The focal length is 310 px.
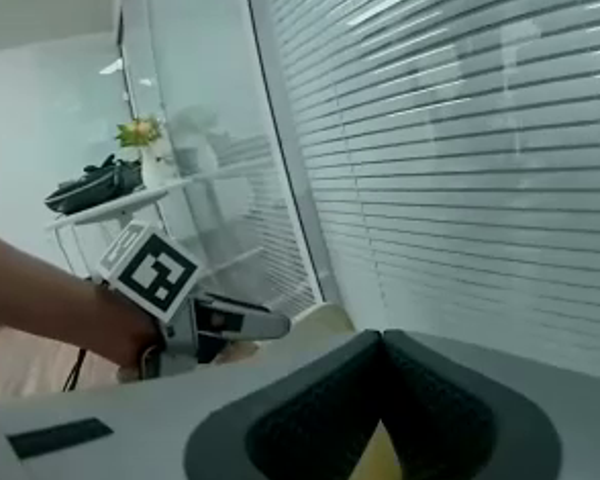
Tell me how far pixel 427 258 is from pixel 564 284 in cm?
18.6

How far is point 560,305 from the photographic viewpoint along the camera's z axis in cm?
27.4

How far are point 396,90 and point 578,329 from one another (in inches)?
14.37

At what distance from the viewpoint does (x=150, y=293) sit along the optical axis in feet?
0.909

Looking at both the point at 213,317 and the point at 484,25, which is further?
the point at 213,317

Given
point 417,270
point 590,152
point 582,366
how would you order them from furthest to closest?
1. point 417,270
2. point 582,366
3. point 590,152

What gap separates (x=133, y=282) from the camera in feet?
0.893

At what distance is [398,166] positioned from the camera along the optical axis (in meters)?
0.380

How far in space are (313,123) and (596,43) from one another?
41.7 centimetres

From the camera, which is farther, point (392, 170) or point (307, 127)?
point (307, 127)

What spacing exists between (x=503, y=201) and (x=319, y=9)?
36.7 centimetres

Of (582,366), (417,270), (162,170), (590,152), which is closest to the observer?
(590,152)

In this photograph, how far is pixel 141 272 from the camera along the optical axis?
276 millimetres

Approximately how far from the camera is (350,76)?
1.248 ft

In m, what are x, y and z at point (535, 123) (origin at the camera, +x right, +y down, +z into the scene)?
(0.213, -0.101, 0.213)

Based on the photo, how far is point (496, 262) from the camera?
12.61 inches

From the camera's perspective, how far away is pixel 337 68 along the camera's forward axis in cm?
39.2

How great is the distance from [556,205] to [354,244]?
1.140ft

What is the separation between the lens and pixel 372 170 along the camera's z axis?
424 millimetres

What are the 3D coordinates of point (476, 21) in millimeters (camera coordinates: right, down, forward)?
(159, -206, 211)

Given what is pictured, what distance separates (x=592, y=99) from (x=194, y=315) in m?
0.406

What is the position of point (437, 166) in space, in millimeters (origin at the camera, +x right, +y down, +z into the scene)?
(159, -84, 329)

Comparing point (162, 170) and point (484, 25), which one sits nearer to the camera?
point (484, 25)
